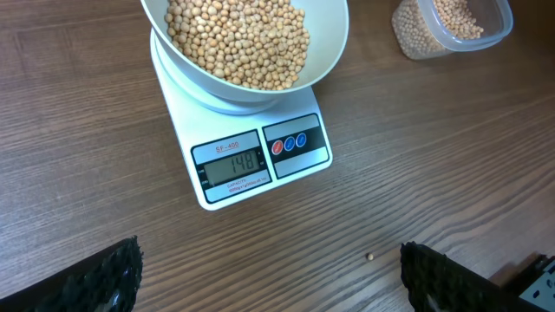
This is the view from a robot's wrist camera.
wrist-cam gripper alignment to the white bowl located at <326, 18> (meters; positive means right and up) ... 0.045, 0.073
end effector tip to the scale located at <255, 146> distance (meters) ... 0.190
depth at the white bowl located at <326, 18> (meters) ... 0.261
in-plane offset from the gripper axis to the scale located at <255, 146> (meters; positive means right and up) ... -0.023, -0.042
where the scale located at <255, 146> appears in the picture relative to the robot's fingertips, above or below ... above
